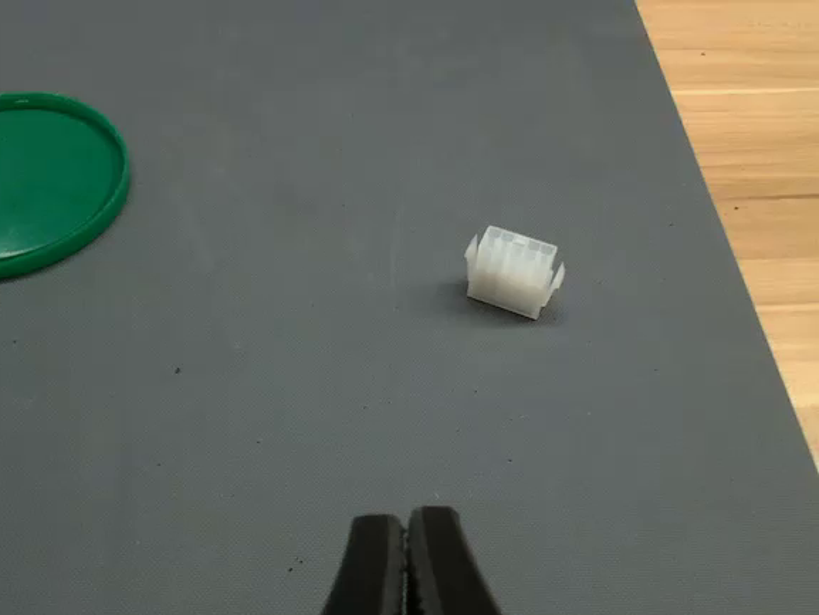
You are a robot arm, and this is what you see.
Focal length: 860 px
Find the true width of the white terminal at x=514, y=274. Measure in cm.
3 cm
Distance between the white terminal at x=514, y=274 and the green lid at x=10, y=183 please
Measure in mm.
179 mm
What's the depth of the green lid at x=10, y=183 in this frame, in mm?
307 mm
